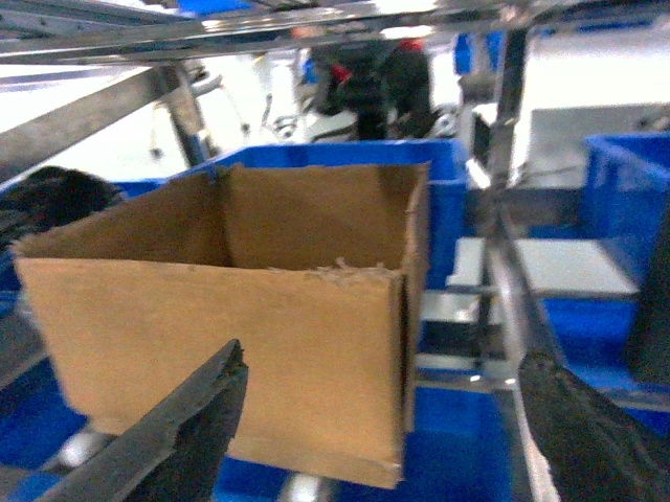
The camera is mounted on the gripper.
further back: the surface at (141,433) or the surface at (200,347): The surface at (200,347)
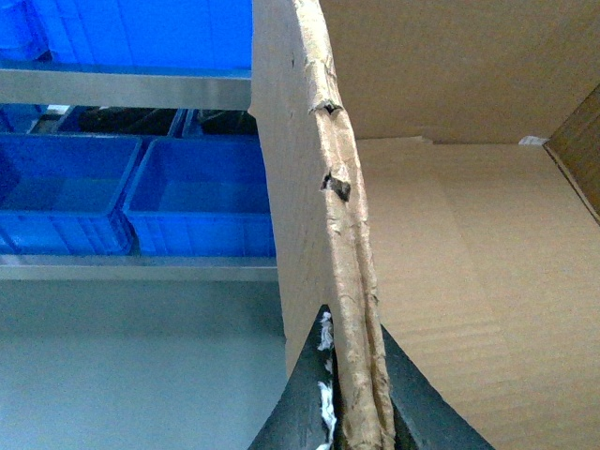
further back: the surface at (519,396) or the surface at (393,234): The surface at (393,234)
